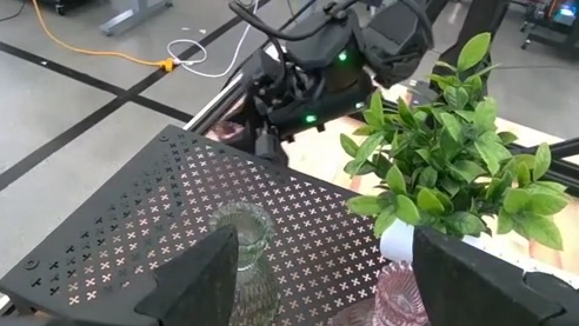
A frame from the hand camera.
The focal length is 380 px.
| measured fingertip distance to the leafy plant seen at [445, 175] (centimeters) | 16.2 |
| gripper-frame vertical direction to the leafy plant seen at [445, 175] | down |
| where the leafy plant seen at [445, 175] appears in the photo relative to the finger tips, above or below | above |
